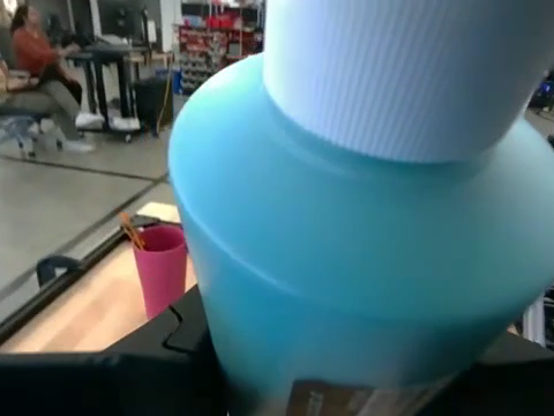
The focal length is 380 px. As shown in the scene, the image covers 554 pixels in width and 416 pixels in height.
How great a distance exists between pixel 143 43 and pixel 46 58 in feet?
3.207

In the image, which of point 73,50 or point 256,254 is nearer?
point 256,254

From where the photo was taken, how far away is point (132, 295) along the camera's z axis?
1.996ft

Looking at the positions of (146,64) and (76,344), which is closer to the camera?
(76,344)

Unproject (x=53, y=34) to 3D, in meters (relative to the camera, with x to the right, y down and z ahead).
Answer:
(-2.201, -1.711, 3.622)

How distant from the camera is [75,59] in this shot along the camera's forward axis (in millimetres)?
3582

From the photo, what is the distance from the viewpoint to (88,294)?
603mm

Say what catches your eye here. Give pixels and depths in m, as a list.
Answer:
- white cap (418, 69): 0.036 m

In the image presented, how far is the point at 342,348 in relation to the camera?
44 millimetres

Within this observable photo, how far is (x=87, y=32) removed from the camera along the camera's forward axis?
3.762 meters

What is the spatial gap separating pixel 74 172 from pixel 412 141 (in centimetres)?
361.1

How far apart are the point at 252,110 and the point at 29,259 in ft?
8.080

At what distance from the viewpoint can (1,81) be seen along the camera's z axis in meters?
3.185

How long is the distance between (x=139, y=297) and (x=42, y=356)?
2.028ft

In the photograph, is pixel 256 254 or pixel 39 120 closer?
pixel 256 254

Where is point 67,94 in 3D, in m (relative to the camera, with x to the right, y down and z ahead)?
(-1.979, -1.073, 3.478)

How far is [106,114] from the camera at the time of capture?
388.9cm

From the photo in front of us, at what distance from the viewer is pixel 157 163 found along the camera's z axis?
350.2 cm
